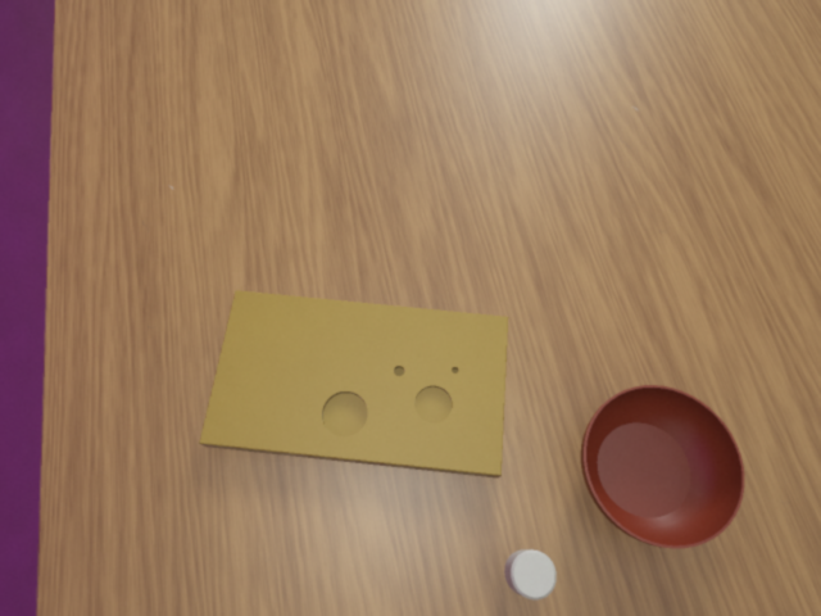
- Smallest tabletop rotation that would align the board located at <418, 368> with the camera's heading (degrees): 84
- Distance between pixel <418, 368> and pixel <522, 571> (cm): 11.8
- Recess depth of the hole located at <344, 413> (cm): 0.5
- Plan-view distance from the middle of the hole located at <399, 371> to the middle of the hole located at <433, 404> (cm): 2.7
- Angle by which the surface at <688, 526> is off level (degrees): 55
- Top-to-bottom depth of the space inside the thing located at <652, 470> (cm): 2.7
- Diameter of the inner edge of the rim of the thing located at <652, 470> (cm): 7.9
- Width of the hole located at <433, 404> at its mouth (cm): 2.1
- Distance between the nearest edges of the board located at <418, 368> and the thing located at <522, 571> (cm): 3.8
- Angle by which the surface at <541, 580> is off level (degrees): 0
